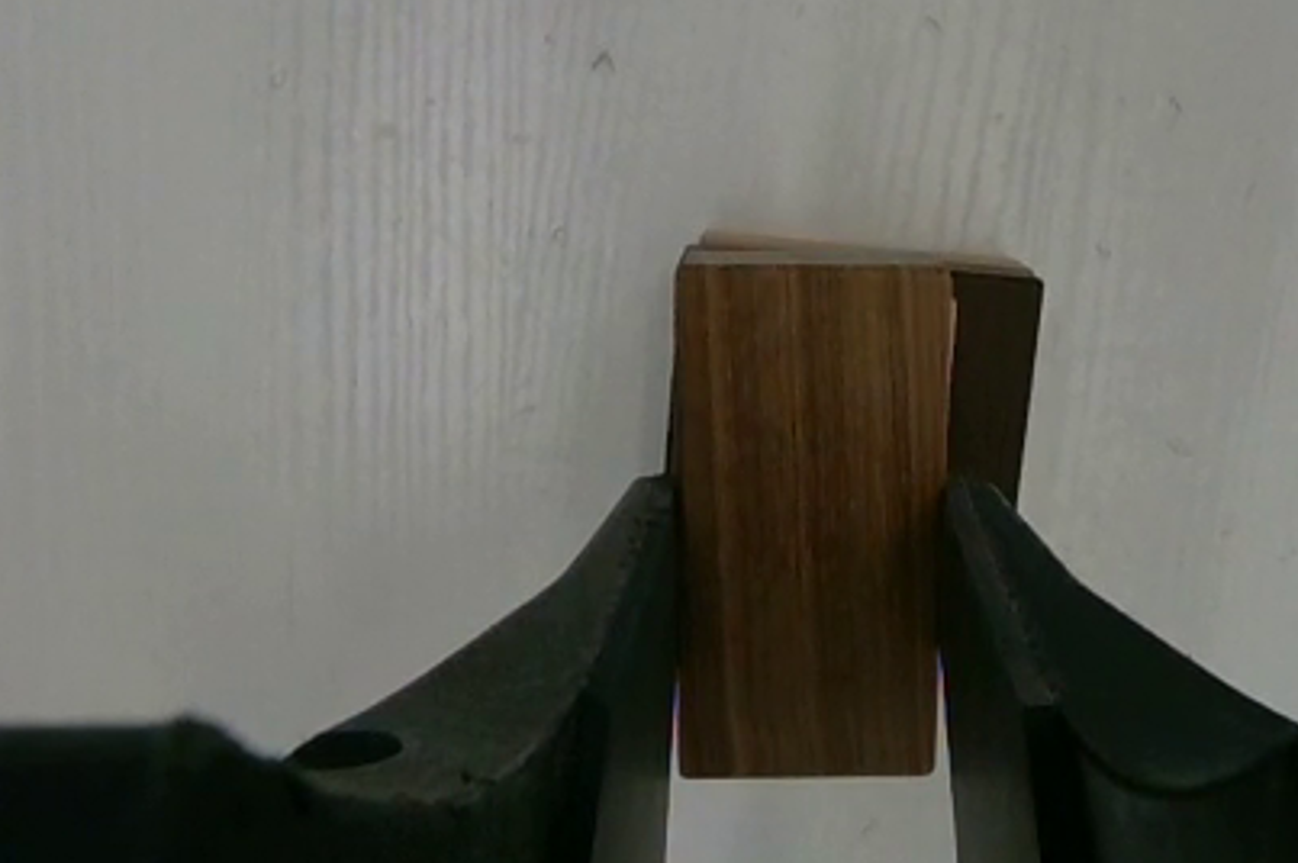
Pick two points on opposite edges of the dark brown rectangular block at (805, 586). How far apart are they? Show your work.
Physical span ≈ 5.9 cm
Opposite edges: (799, 774), (816, 256)
Apparent span = sqrt((816 - 799)^2 + (774 - 256)^2) = 518 px
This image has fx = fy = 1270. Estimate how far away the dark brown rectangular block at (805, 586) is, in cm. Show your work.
Distance from the camera = focal length * physical span / apparent span = 1270 * 5.9 / 518 = 14.5 cm
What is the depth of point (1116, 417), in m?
0.242
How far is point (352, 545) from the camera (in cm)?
23.5
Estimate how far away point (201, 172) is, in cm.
22.2
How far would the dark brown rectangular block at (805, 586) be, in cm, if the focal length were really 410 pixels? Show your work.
Distance from the camera = focal length * physical span / apparent span = 410 * 5.9 / 518 = 4.7 cm
